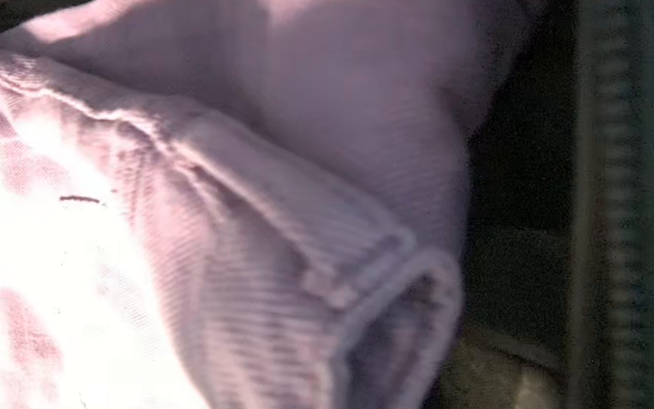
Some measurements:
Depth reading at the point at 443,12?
9.0 centimeters.
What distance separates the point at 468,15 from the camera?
9.0 centimeters.
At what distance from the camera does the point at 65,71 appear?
14.7 centimeters.
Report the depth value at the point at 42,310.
22.4 centimeters.
